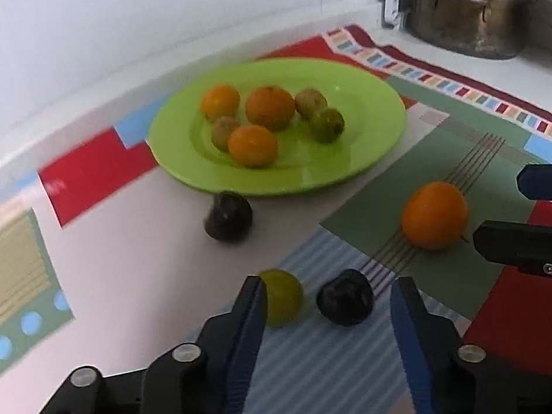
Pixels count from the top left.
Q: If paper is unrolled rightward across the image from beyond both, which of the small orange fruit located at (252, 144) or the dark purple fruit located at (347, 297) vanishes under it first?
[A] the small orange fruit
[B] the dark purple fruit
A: [A]
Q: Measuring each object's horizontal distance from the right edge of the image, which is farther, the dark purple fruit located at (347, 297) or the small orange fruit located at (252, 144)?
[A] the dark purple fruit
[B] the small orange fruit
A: [B]
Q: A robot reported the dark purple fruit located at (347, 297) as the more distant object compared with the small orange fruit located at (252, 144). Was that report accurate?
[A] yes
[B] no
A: [B]
